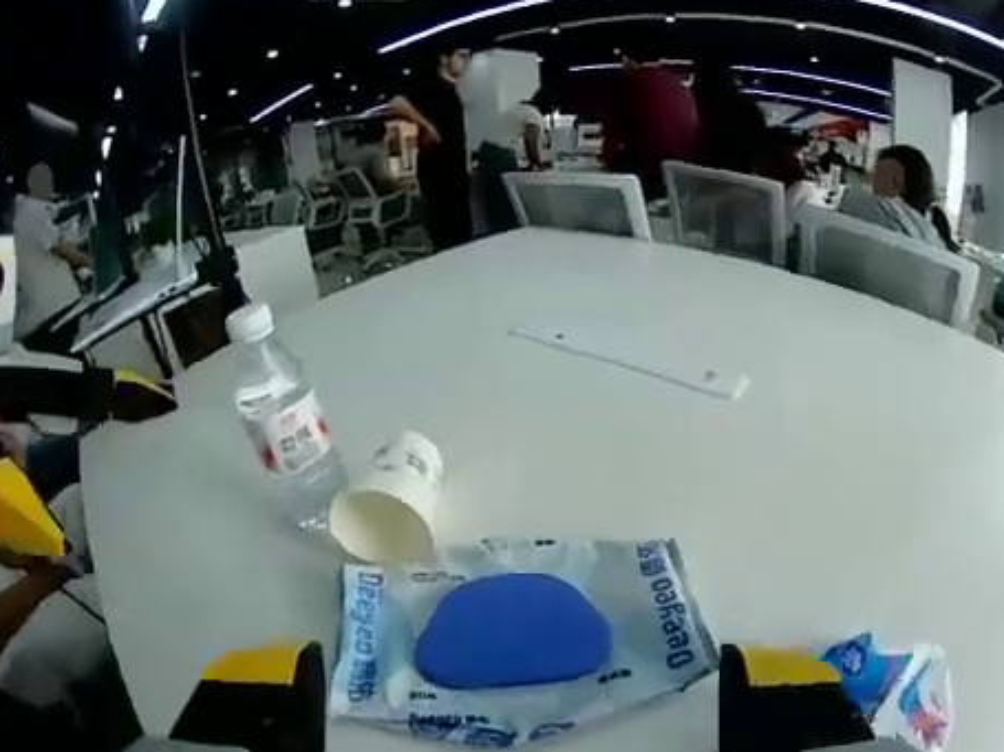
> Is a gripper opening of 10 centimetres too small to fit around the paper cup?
nope
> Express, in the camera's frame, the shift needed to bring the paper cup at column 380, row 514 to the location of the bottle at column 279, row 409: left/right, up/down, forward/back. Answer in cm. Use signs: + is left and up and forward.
(6.7, 7.2, -2.0)
